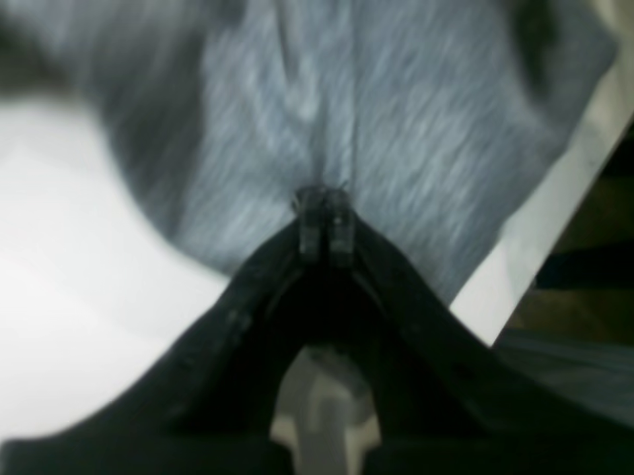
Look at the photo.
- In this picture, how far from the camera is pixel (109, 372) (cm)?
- 9.2 centimetres
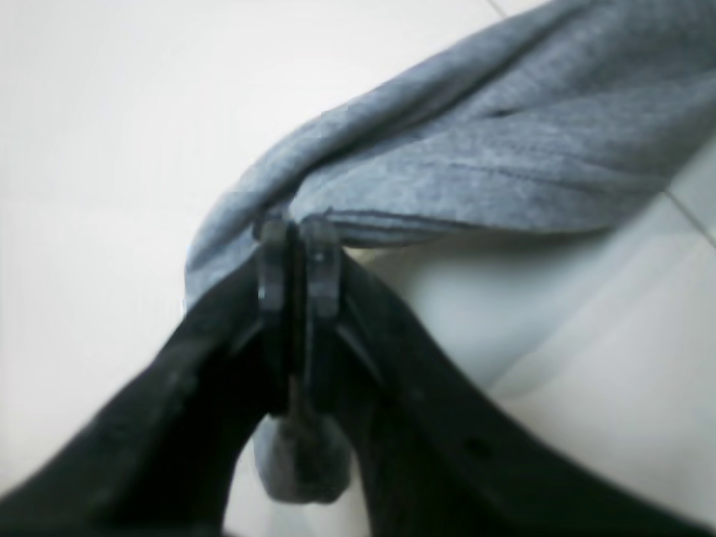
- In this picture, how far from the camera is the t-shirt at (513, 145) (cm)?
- 15.2 centimetres
